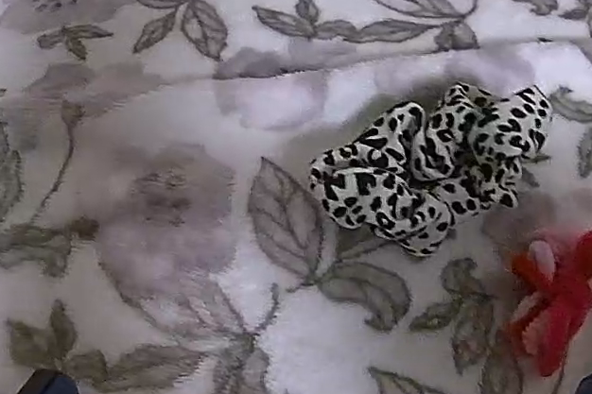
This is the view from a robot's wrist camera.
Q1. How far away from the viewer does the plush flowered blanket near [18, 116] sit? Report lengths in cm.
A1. 22.8 cm

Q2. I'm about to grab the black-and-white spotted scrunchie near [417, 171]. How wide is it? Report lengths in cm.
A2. 5.0 cm

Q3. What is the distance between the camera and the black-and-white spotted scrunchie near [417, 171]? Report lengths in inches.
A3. 8.5 in

